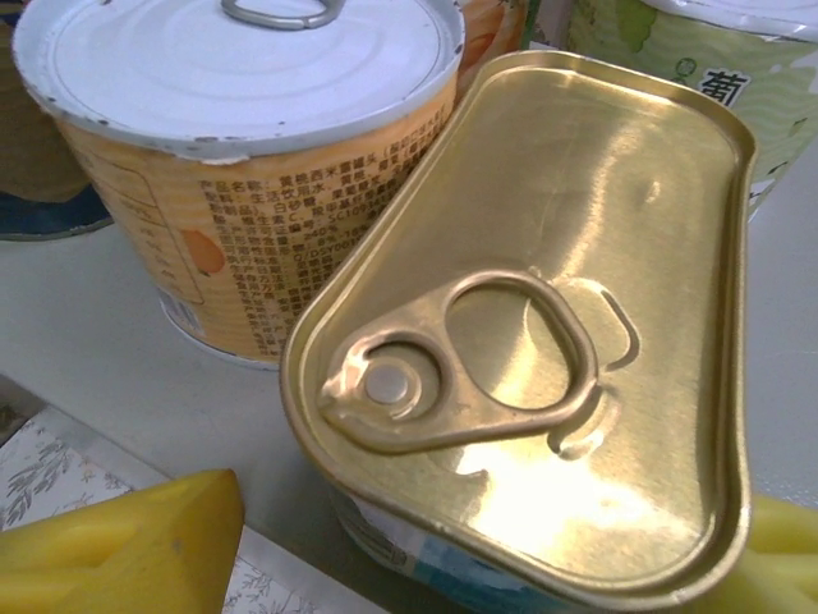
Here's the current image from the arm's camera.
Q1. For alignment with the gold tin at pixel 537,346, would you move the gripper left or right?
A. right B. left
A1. A

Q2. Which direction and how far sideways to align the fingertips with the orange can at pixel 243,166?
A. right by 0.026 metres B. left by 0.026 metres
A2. B

